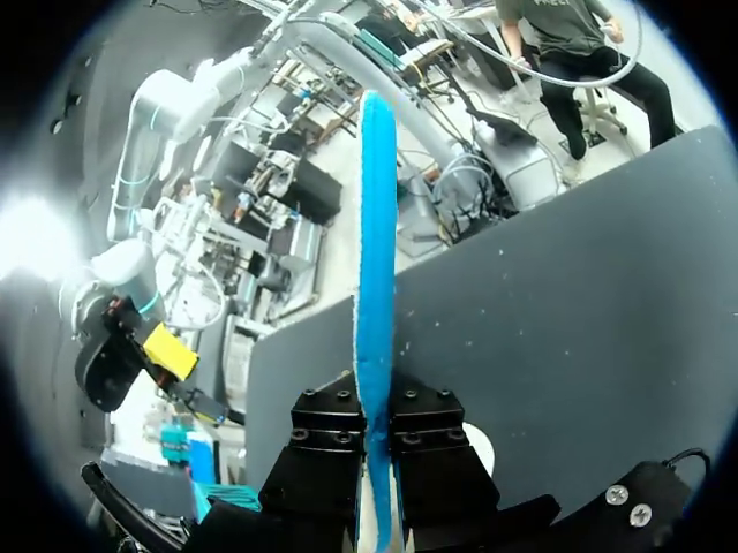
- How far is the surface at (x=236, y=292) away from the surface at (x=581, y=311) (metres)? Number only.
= 3.425
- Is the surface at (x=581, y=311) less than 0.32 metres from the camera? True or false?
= True
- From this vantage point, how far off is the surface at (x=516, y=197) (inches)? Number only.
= 31.5
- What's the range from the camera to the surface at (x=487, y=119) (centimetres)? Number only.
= 69.6
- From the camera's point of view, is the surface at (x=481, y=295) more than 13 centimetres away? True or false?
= True
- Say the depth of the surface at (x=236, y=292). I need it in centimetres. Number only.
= 290.4
